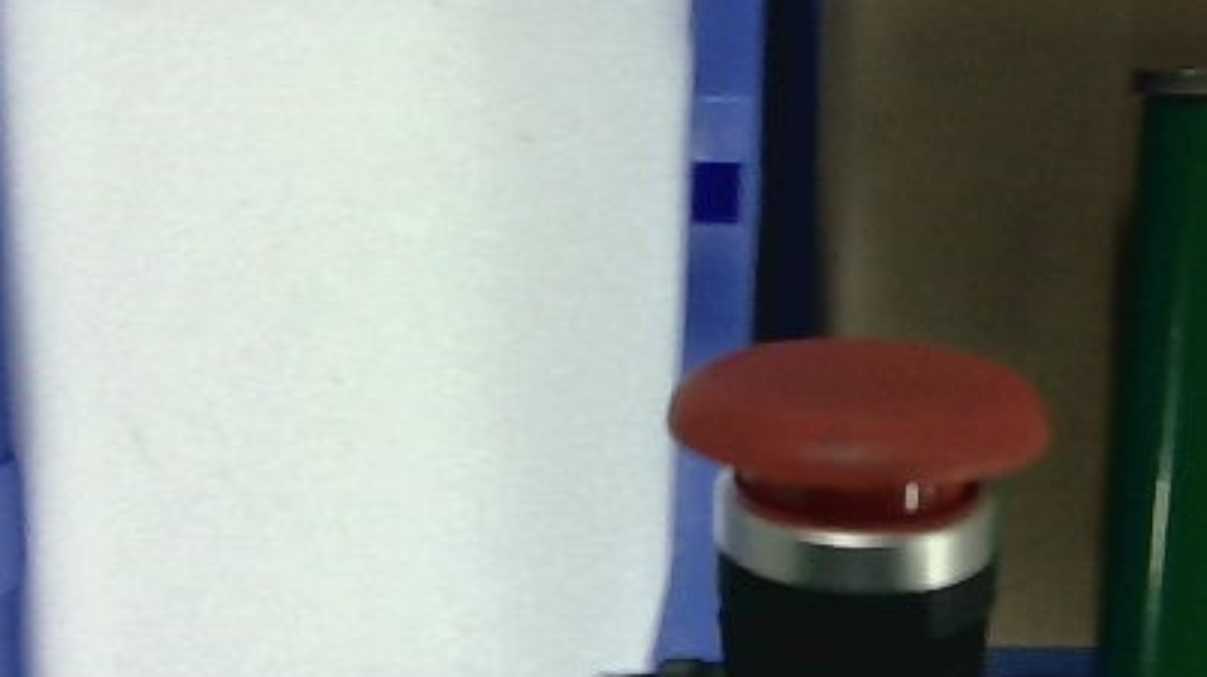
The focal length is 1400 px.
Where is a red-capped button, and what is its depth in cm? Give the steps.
Position in the image: (868, 425)
Endpoints: (669, 418), (1045, 439)
Apparent span = sqrt((1045 - 669)^2 + (439 - 418)^2) = 377 px
True span ≈ 3.6 cm
Depth = focal length * true span / apparent span = 1400 * 3.6 / 377 = 13.4 cm
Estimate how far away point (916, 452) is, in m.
0.126
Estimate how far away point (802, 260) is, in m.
0.373
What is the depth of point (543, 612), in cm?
35.3
